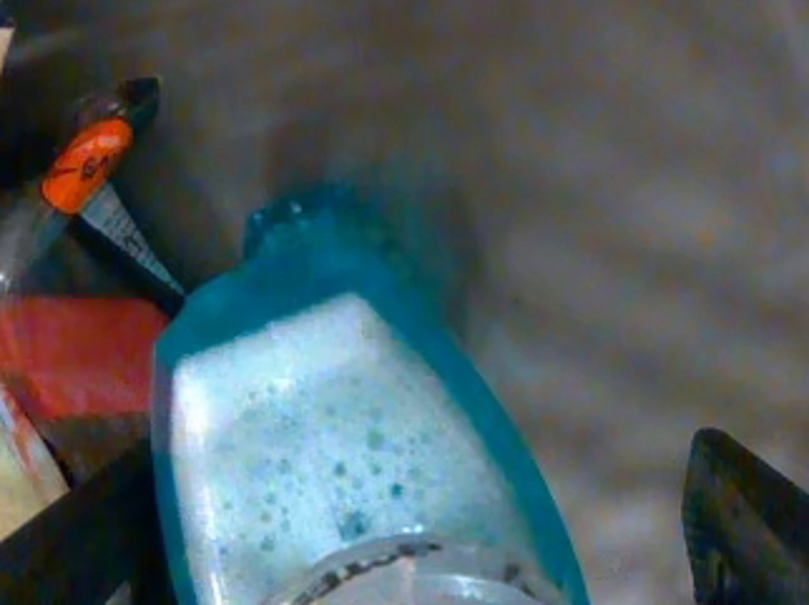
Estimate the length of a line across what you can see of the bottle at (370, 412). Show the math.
True size: about 3.2 cm
Opposite edges: (154, 412), (503, 412)
Apparent size = 503 - 154 = 349 px
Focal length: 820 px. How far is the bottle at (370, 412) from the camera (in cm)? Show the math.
Distance = focal length * true size / apparent size = 820 * 3.2 / 349 = 7.5 cm
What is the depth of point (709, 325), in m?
0.216
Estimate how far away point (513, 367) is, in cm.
21.1
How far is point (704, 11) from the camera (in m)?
0.208
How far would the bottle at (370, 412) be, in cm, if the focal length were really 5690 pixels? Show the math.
Distance = focal length * true size / apparent size = 5690 * 3.2 / 349 = 52.2 cm
